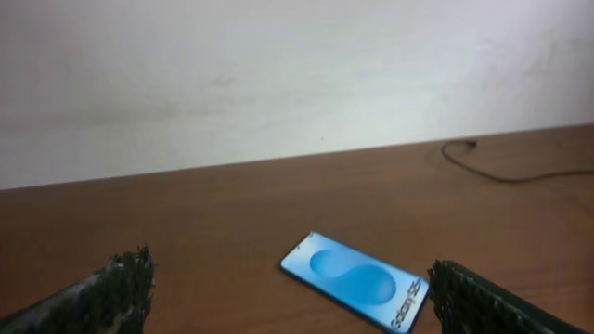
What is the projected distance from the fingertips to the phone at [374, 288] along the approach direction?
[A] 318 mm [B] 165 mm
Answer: B
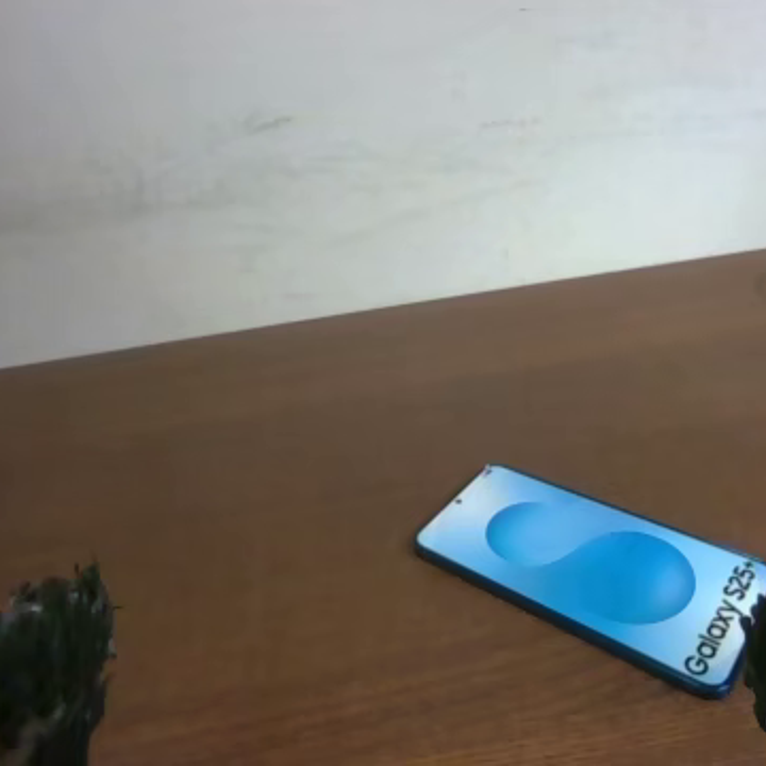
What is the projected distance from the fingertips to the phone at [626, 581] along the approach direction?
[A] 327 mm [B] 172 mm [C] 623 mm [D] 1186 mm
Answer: B
